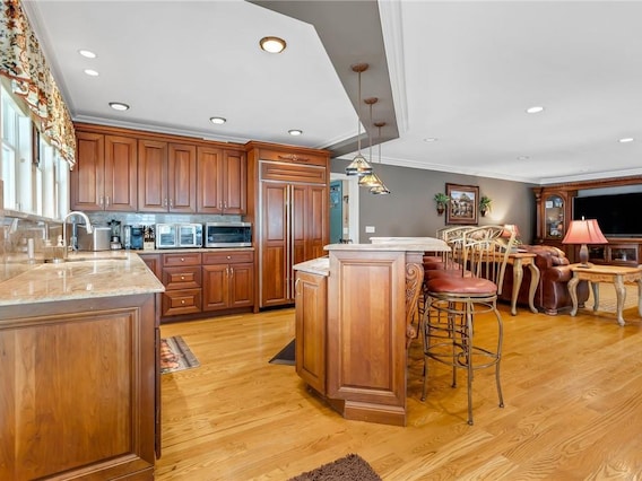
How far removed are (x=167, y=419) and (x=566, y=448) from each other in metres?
2.14

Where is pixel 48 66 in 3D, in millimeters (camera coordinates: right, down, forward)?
(-1913, -1227, 2555)

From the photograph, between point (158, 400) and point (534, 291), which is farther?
point (534, 291)

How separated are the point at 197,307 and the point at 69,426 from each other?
2993 millimetres

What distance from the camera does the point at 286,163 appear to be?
4764 mm

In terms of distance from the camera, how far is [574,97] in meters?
3.31

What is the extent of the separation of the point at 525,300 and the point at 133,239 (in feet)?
16.6

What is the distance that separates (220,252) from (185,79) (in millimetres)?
2069

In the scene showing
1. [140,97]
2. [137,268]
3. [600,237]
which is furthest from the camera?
[600,237]

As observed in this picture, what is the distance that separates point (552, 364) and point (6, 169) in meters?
4.11

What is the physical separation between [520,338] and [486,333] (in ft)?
1.01

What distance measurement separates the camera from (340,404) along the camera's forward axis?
2089 millimetres

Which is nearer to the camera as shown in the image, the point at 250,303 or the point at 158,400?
the point at 158,400

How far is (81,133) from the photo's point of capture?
12.8 ft

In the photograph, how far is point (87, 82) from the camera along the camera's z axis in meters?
3.10

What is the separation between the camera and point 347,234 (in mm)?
6275

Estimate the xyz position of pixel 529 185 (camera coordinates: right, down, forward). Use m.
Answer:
(5.19, -1.36, 8.55)

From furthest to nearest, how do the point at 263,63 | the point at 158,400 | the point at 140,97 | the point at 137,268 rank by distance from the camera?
the point at 140,97 → the point at 263,63 → the point at 137,268 → the point at 158,400

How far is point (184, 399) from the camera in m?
2.31

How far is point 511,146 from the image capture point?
529 cm

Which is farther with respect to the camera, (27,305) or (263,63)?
(263,63)

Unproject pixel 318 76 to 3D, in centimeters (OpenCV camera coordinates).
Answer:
(-2, -135, 290)

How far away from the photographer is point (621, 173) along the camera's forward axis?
7175 millimetres
